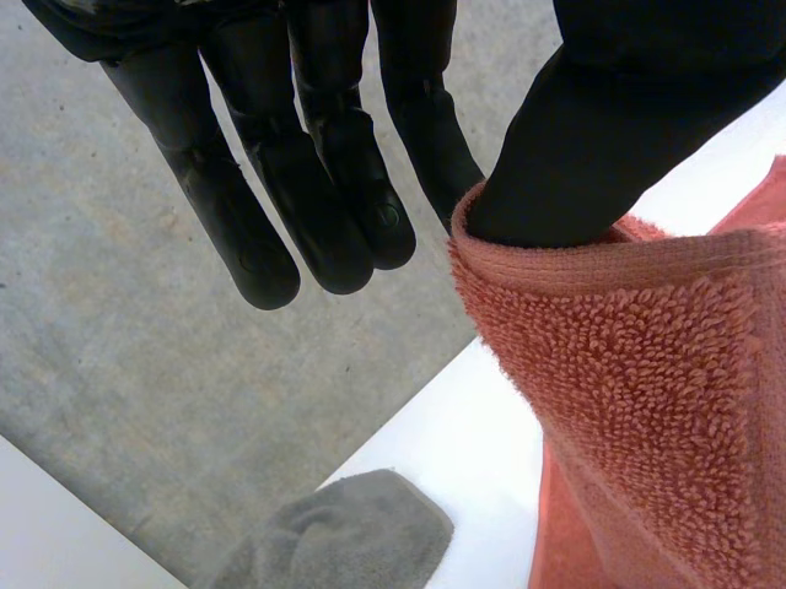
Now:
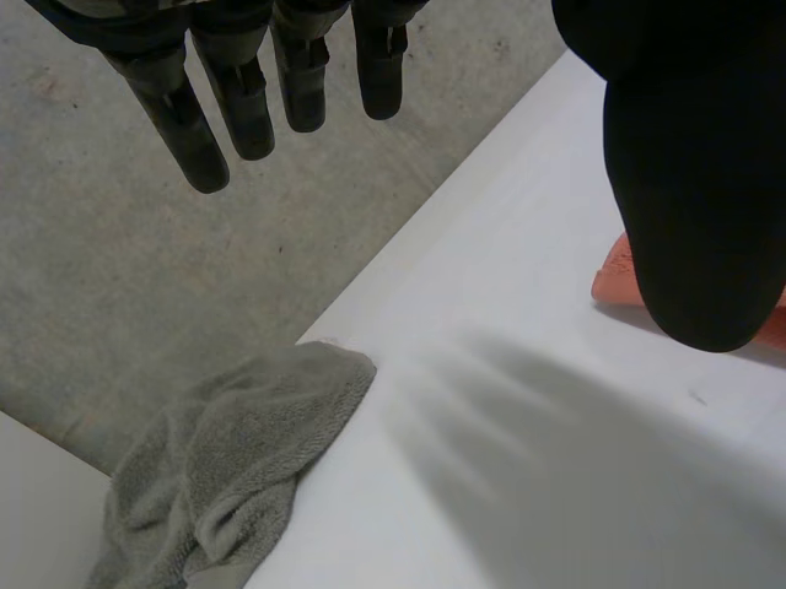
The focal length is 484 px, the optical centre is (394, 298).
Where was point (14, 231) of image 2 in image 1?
[122, 343]
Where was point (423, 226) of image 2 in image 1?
[481, 364]
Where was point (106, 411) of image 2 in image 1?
[174, 509]
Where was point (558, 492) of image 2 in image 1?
out of view
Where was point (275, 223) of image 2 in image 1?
[346, 346]
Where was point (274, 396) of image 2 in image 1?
[362, 545]
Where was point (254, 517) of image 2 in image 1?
out of view
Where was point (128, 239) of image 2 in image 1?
[217, 354]
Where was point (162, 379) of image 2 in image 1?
[228, 482]
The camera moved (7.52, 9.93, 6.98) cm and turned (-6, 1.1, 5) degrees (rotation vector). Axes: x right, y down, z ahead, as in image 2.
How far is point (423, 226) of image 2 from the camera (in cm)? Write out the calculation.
Match in image 1: (481, 364)
Lens distortion: small
Corrected for the turn = (481, 364) rotated by (6, -1.1, -5) degrees = (474, 306)
Parallax in y = 306 − 226 = 80 px
Pixels from centre = 306 − 298 = 8 px
Depth = (focal length × move down − pixels from centre × move ahead) ÷ parallax = (484 × 9.93 − 8 × 6.98) ÷ 80 = (4806.12 − 55.84) ÷ 80 = 4750.28 ÷ 80 = 59.4 cm
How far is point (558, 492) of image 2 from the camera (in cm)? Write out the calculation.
Match in image 1: out of view, so can't triangulate
Estimated depth ≈ 18.9 cm
